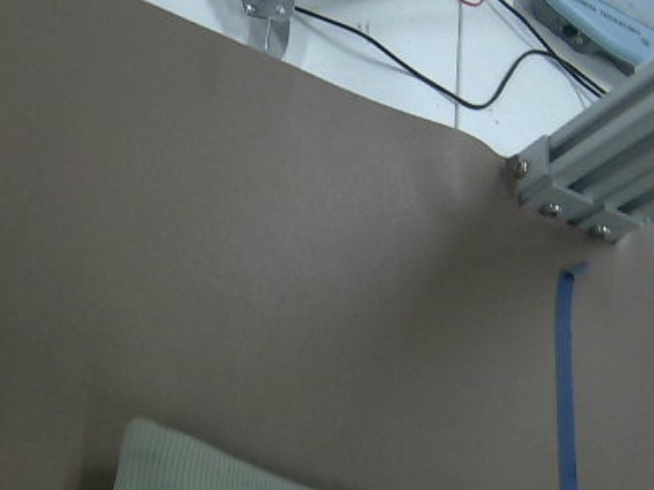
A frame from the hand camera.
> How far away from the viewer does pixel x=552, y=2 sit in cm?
About 67.2 centimeters.
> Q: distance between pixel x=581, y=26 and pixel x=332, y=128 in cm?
About 40.4 centimeters.
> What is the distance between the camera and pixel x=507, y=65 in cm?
About 63.9 centimeters.
